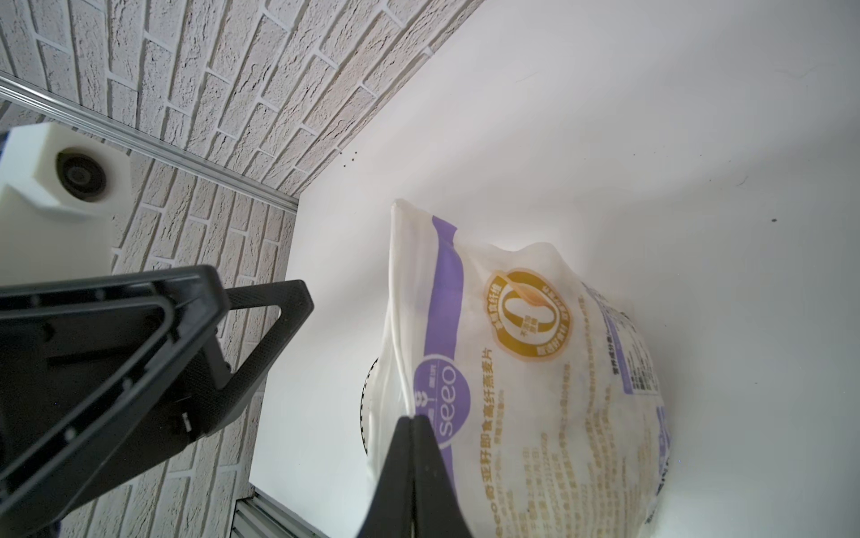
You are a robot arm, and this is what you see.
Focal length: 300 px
Query: Looking at the image, is the bag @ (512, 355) situated on the gripper's left or right?
Result: right
Query: What is the depth gap between the gripper fingertips and the bag, along the approach direction only, in cm? A rough figure will do.
Result: 4
